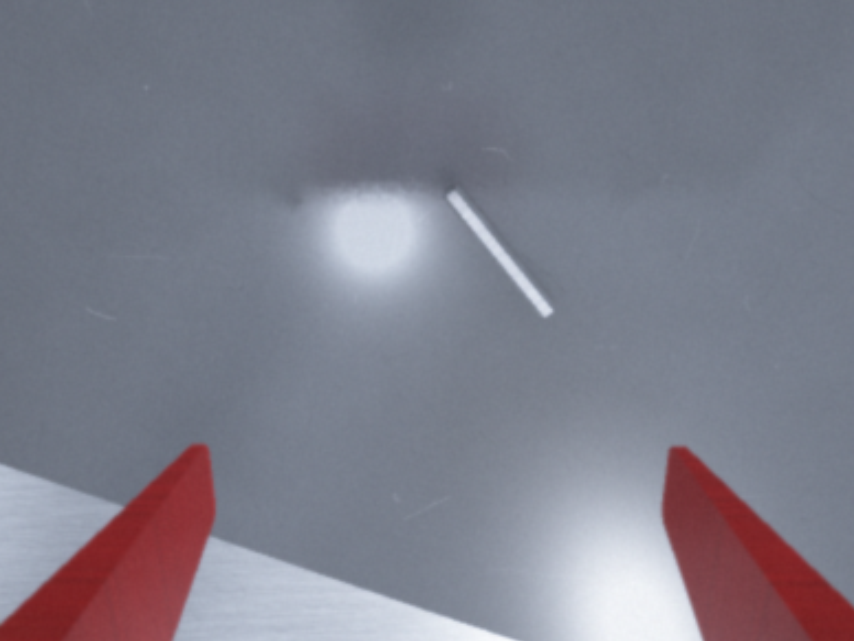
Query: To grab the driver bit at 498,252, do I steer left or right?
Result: right
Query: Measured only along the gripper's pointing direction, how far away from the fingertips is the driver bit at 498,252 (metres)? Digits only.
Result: 0.094
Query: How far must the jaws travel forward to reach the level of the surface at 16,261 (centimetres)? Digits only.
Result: 9.4
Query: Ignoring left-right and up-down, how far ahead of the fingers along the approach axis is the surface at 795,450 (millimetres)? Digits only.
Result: 100
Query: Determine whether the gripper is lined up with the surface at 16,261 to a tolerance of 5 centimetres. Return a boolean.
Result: false
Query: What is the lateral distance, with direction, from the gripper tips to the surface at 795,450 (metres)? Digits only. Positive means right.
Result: 0.111
